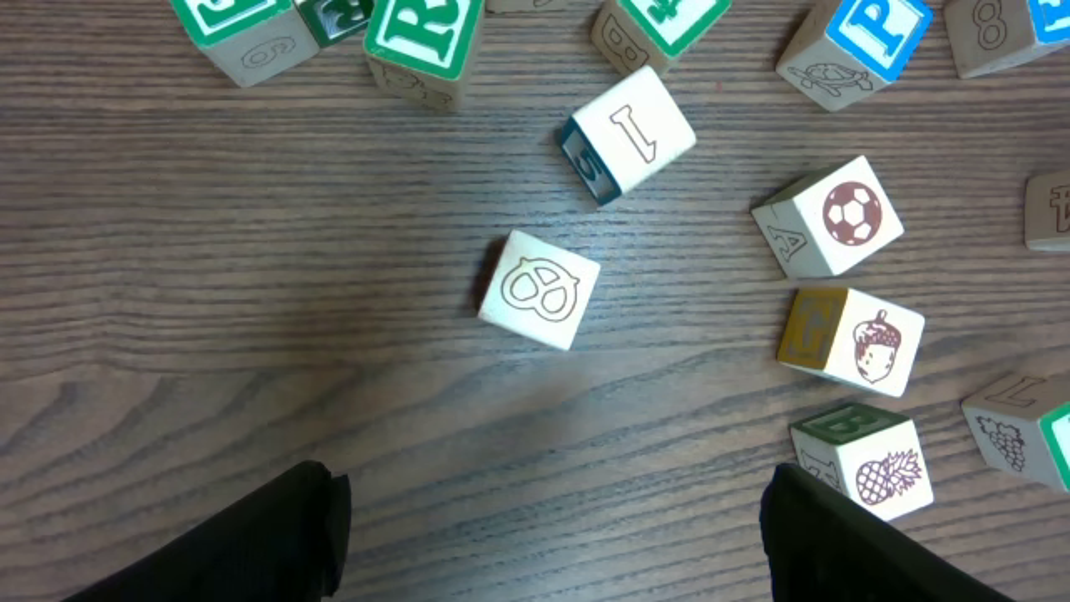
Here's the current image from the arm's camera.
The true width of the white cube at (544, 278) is 3.0 centimeters.
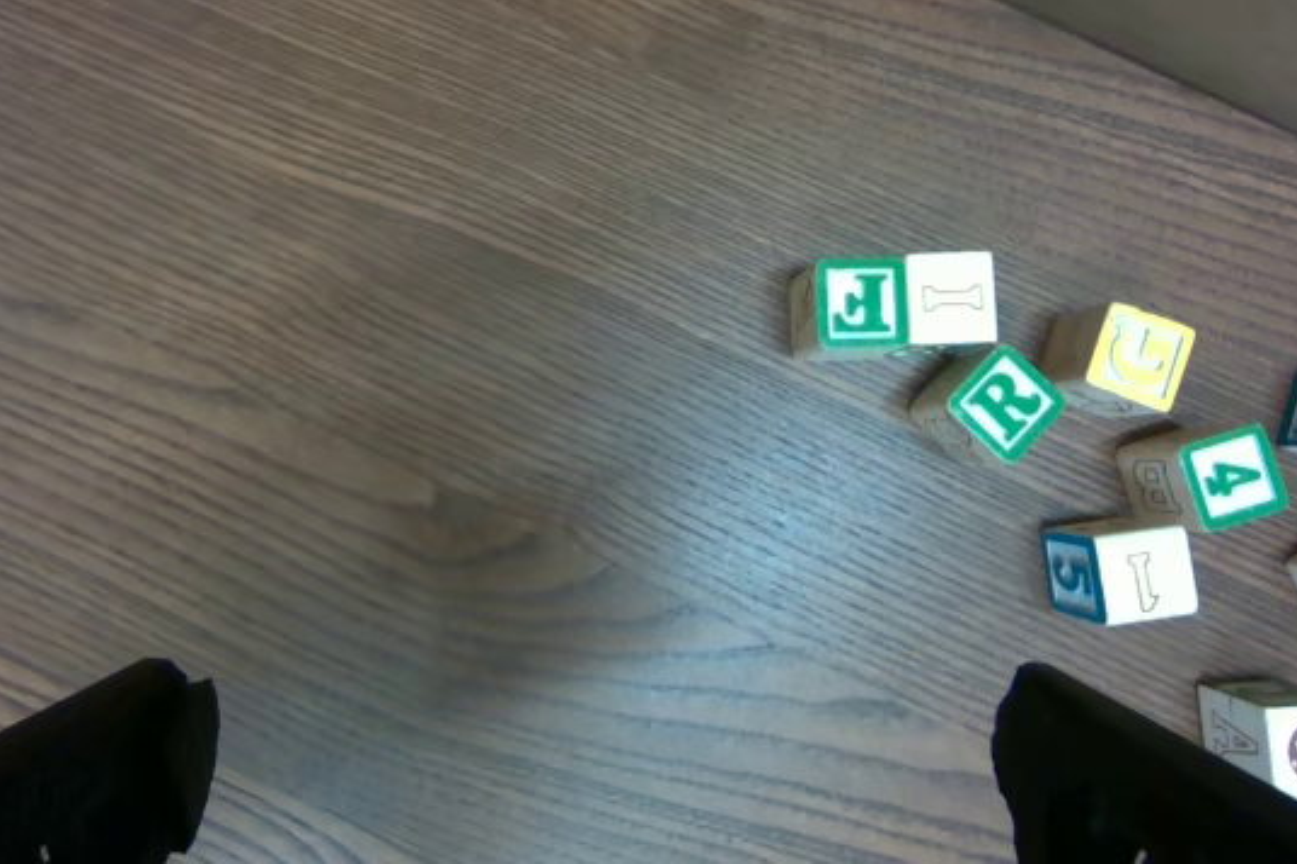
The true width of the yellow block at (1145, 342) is 3.0 centimeters.
